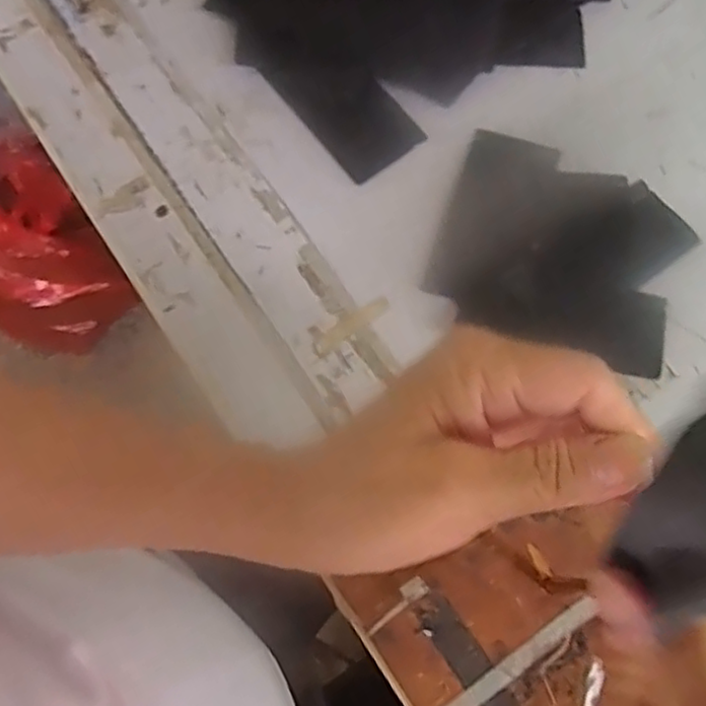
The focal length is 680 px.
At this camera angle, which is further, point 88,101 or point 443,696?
point 88,101

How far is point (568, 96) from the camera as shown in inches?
16.81

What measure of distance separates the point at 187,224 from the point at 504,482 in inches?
12.19

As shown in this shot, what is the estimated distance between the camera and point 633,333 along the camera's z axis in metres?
0.368

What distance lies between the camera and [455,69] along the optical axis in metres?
0.426

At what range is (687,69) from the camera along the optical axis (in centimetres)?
42.7

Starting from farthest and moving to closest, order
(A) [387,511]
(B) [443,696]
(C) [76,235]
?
(C) [76,235], (B) [443,696], (A) [387,511]

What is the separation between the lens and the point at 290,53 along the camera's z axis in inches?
17.28

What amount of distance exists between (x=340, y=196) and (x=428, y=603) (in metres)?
0.241

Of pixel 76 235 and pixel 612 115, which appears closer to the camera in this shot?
pixel 612 115

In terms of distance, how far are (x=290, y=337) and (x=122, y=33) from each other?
0.243 meters

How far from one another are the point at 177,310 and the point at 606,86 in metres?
0.304

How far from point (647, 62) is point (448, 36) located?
0.134 meters

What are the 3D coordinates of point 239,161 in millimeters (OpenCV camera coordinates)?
(-67, -118, 436)

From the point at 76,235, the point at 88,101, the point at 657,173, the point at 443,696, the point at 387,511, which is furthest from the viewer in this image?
the point at 76,235

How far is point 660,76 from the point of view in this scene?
427 millimetres

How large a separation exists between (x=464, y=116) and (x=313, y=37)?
0.105 m

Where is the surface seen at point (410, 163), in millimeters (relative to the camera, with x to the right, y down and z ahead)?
(37, -118, 426)

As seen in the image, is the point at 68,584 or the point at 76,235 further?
the point at 76,235

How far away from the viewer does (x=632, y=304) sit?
0.372 meters

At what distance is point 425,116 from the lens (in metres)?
0.429

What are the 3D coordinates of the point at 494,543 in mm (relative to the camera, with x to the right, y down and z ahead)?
(74, 98, 345)

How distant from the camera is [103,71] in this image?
18.38 inches
